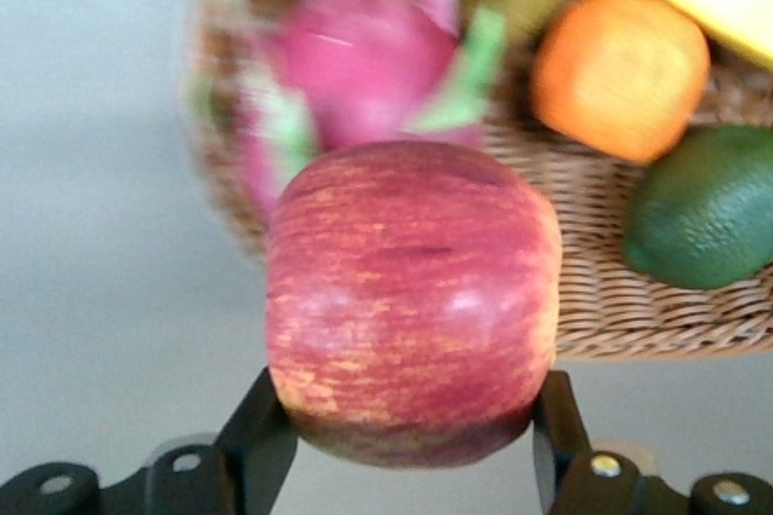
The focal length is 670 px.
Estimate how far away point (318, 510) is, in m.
0.42
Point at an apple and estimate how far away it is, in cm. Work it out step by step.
Pixel: (413, 252)
Endpoints: (414, 141), (414, 465)
Apparent size = 465 - 141 = 324 px
Actual size: about 6.6 cm
Depth = focal length * actual size / apparent size = 670 * 6.6 / 324 = 13.6 cm
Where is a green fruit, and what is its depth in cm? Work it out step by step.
Pixel: (718, 205)
Endpoints: (714, 127), (714, 286)
Apparent size = 286 - 127 = 159 px
Actual size: about 7.0 cm
Depth = focal length * actual size / apparent size = 670 * 7.0 / 159 = 29.5 cm
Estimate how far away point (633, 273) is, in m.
0.33
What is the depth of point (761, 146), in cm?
29.0
